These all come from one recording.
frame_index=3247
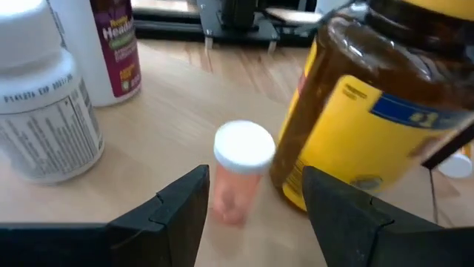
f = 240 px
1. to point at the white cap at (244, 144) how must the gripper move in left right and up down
Move 7mm left and 14mm up to align with the white cap at (244, 144).
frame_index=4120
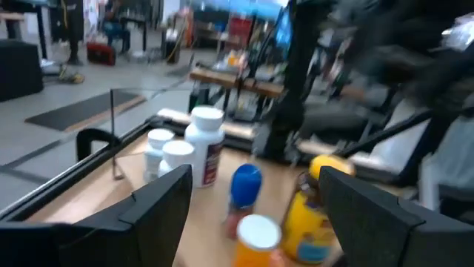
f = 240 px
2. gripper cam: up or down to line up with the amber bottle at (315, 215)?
The answer is down.
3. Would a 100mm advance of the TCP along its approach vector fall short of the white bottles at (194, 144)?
Yes
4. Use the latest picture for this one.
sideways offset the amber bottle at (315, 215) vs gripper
Roughly 87mm right for the amber bottle at (315, 215).
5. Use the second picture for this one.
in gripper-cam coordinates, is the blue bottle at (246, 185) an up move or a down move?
It's down.
